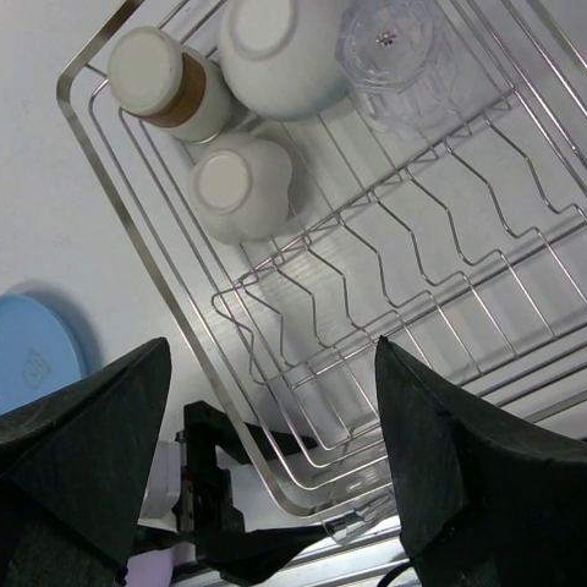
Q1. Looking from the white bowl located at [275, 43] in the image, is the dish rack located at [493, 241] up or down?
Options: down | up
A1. down

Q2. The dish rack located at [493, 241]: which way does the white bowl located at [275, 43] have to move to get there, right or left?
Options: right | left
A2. right

